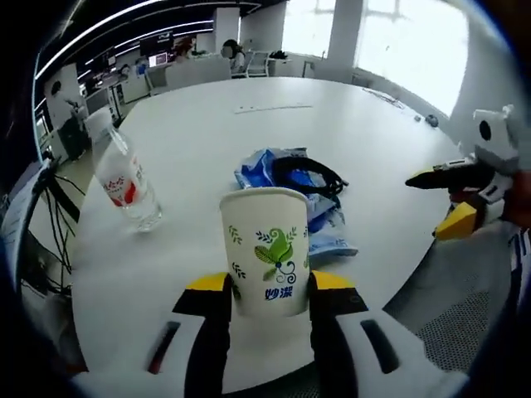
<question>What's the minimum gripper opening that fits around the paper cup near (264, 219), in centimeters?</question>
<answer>5.1 cm</answer>
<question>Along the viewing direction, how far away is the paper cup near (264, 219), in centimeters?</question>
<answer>9.9 cm</answer>
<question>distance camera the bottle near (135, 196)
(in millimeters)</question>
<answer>163 mm</answer>
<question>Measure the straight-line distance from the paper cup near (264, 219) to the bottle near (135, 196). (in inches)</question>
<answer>6.7 in</answer>
